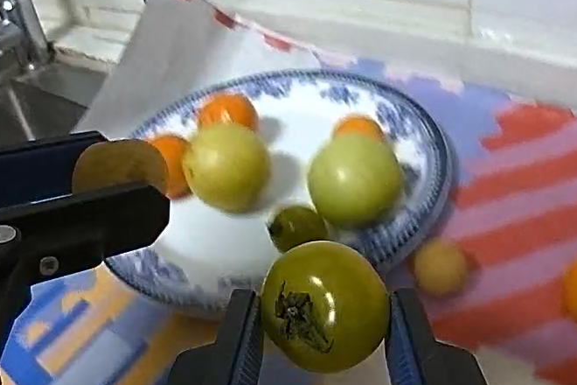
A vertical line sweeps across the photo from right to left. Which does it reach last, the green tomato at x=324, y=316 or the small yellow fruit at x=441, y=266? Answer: the green tomato
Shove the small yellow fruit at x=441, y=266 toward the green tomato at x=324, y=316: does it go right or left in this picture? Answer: left
